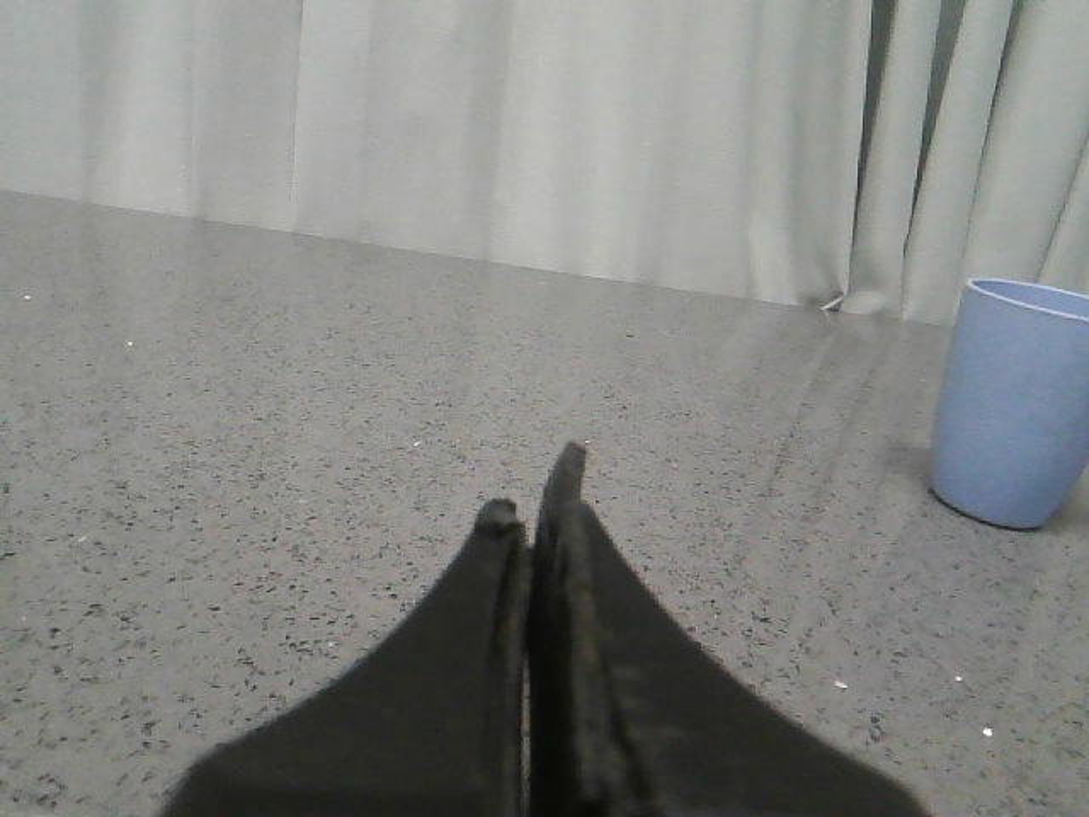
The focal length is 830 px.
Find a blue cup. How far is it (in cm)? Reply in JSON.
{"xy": [1016, 404], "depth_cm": 37.1}
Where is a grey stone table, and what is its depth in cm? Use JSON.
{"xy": [342, 479], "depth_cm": 34.7}
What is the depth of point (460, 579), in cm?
9.5
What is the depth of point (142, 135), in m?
0.74
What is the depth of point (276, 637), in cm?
24.9
